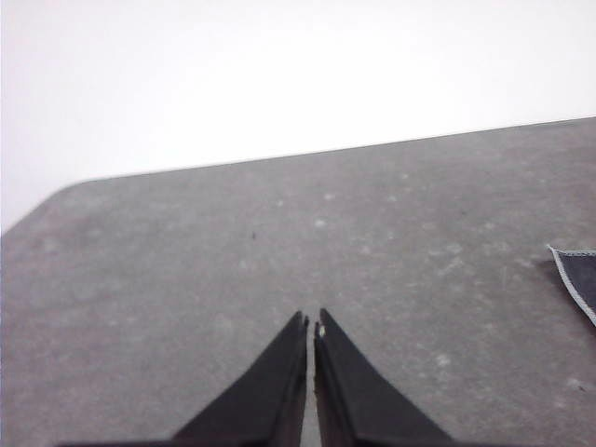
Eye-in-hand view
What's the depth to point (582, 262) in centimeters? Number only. 36.4
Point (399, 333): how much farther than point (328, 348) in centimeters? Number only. 21.9
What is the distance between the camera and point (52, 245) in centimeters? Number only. 52.4
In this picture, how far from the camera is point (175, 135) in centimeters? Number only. 71.3
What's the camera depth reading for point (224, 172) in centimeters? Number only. 70.0
